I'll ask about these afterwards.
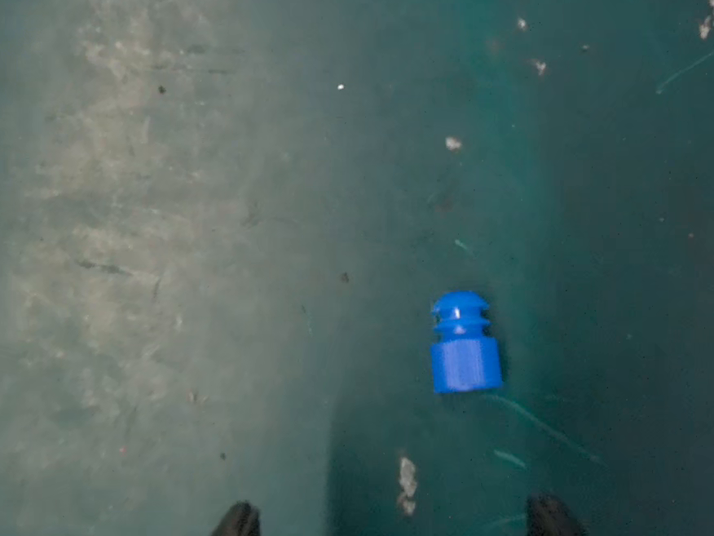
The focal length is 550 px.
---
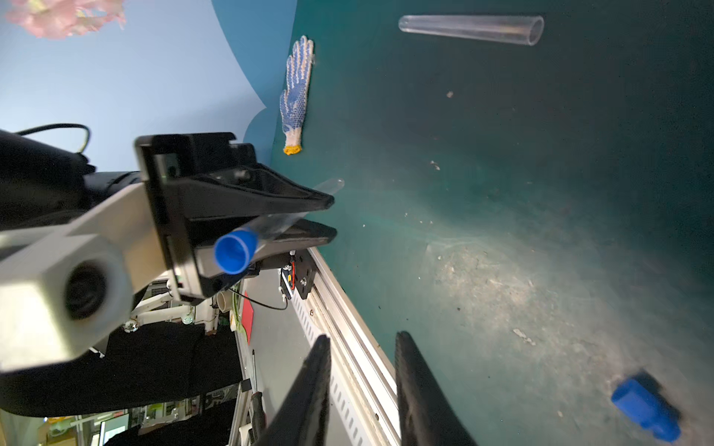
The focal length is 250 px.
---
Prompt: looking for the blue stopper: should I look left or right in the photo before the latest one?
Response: right

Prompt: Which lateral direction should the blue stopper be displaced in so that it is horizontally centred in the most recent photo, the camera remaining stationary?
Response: right

